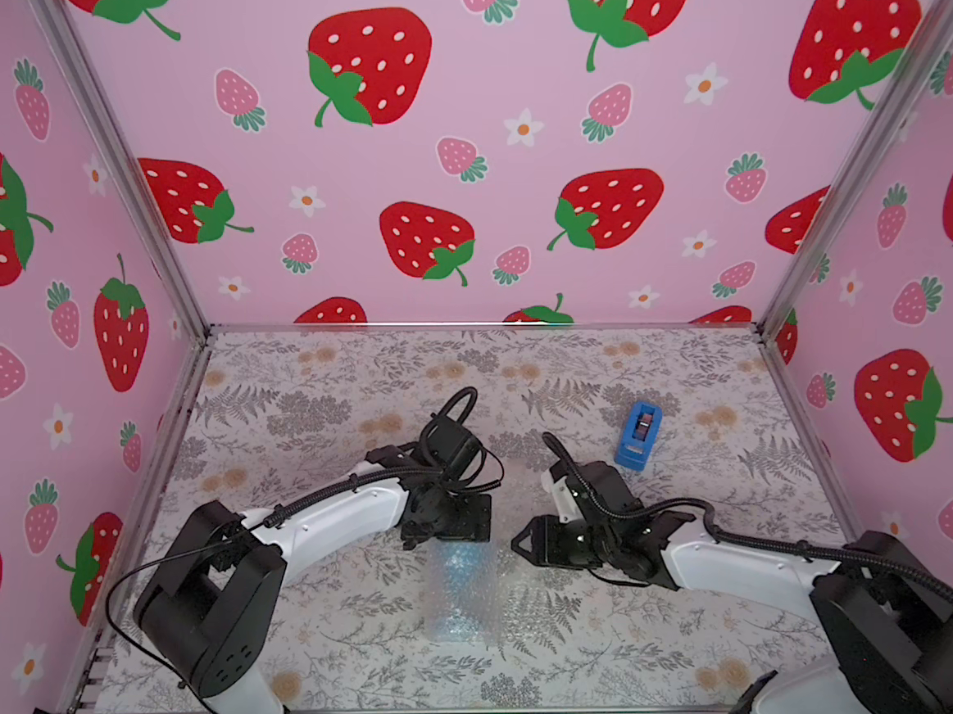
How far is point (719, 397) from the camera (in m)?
1.132
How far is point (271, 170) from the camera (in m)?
1.010
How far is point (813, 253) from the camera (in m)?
1.110
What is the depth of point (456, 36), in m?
0.849
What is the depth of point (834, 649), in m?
0.472
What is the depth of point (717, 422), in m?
1.087
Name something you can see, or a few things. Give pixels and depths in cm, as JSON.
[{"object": "blue tape dispenser", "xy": [640, 435], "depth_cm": 102.8}]
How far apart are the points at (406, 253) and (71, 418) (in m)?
0.618
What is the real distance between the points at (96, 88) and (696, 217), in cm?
99.4
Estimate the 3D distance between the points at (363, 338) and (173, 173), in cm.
44.8
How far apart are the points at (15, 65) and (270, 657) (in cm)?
85.0
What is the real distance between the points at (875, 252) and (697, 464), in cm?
44.1
